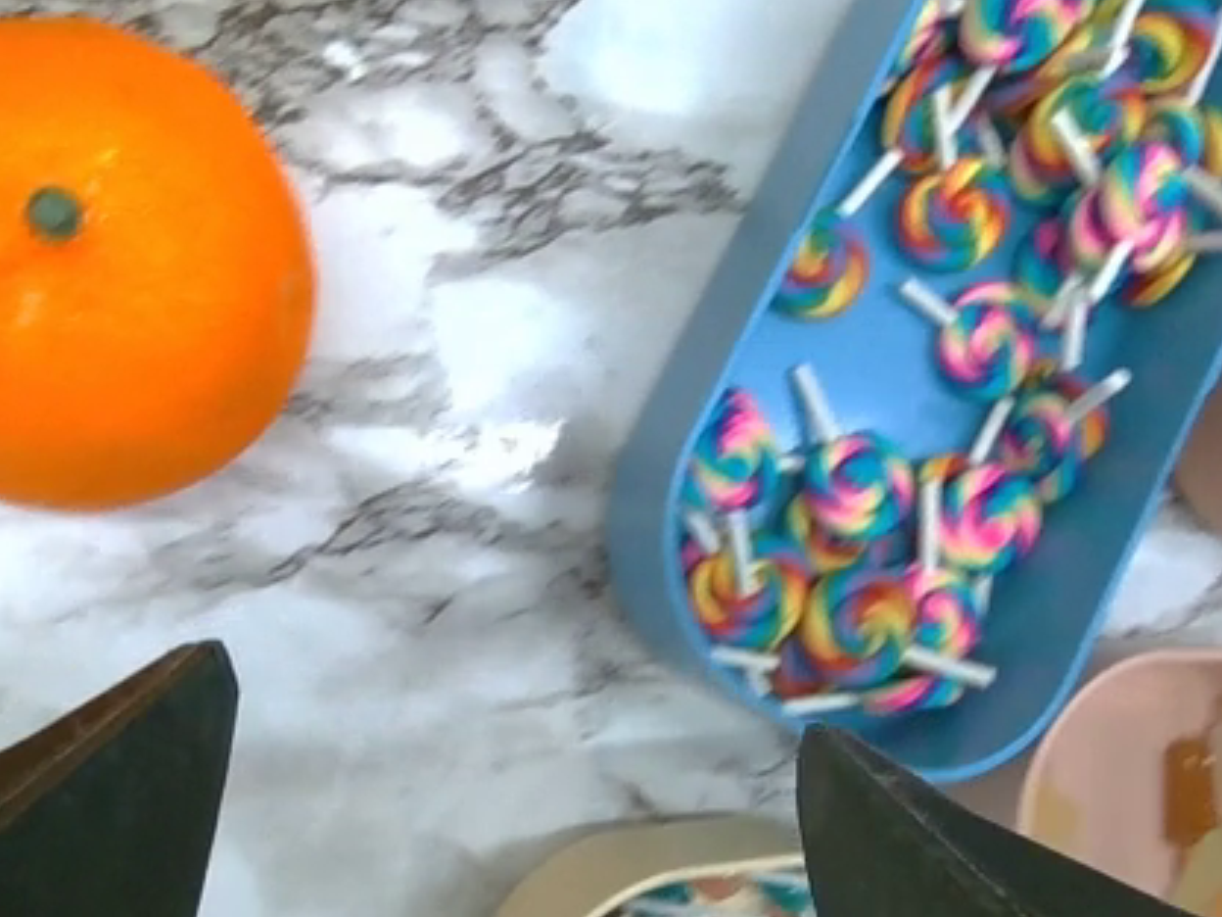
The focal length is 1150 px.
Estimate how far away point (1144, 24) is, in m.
0.248
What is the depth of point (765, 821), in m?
0.252
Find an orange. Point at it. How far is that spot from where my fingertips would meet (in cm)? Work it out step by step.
Where the fingertips would meet: at (504, 759), depth ~ 14.9 cm
Orange: at (54, 263), depth ~ 15.4 cm
Forward = object depth - fingertip depth = 15.4 - 14.9 = 0.5 cm
Right of the fingertips ~ -6.1 cm
Down from the fingertips ~ -6.6 cm
Total distance = sqrt(forward**2 + right**2 + down**2) = sqrt(0.5**2 + (-6.1)**2 + (-6.6)**2) = 9.0 cm
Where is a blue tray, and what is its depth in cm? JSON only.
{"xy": [870, 351], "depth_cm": 26.2}
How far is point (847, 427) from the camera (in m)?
0.262
